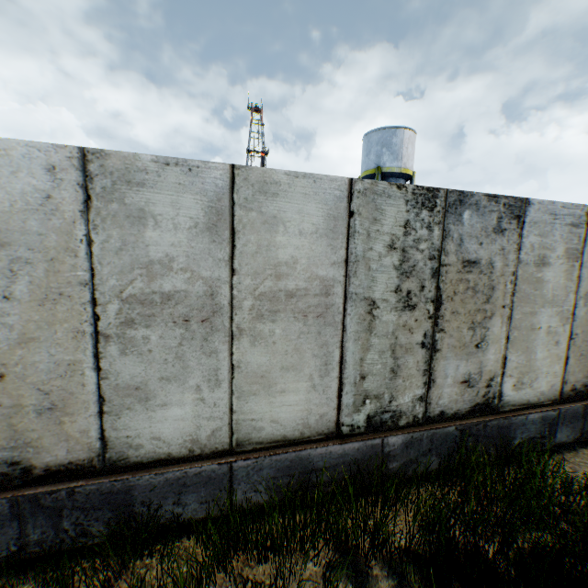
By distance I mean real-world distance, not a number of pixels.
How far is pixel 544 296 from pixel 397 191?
276 centimetres

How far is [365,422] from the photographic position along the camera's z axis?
3561mm

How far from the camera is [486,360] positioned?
397 centimetres

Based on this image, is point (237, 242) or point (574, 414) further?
point (574, 414)

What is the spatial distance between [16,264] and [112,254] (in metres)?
0.71

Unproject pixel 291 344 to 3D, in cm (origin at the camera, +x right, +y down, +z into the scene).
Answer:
(-2, 55, 316)

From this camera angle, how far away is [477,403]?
4.03 meters

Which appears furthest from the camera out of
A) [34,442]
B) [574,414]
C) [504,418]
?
[574,414]

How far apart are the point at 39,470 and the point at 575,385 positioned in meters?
6.93

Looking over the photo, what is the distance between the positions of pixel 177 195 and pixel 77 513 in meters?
3.10

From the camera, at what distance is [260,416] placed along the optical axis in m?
3.17

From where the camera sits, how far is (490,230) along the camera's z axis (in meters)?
3.69

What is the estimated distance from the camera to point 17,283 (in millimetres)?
2416

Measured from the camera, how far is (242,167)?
2.77 metres

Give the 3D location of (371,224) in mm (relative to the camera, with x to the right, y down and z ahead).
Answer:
(851, -761, 3225)

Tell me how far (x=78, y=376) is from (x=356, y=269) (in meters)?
2.87

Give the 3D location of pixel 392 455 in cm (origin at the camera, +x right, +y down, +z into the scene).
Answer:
(124, 203, 370)

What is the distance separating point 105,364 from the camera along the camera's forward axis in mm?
2680

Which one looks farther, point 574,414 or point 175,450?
point 574,414

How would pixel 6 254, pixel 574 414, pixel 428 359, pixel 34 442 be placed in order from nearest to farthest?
1. pixel 6 254
2. pixel 34 442
3. pixel 428 359
4. pixel 574 414

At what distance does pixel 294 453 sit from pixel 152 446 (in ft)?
4.89

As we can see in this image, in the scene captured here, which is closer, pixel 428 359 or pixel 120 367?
pixel 120 367

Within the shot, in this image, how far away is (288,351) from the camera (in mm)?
3160
